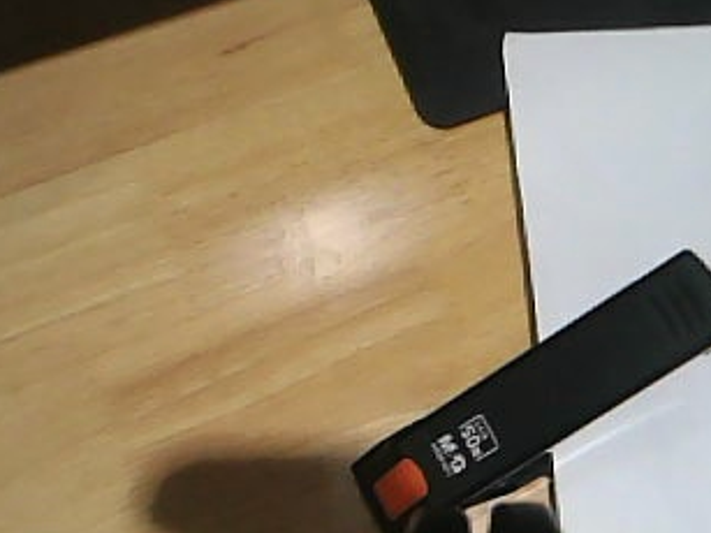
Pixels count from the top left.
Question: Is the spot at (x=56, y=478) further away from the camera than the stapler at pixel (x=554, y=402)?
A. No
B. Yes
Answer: B

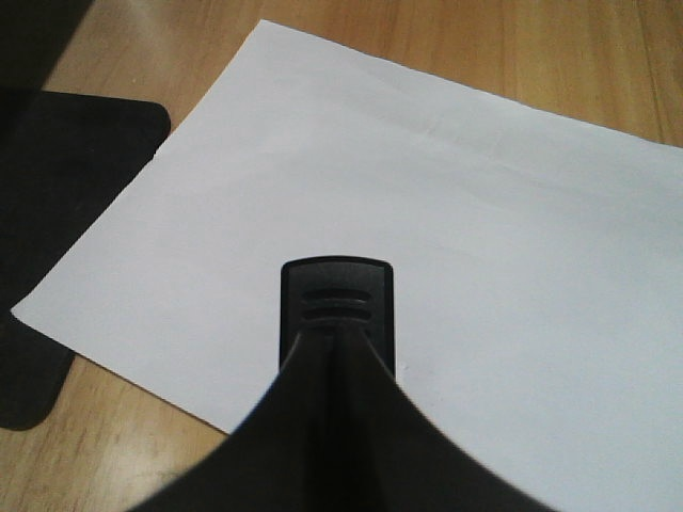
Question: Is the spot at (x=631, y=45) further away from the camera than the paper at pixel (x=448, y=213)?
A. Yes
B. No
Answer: A

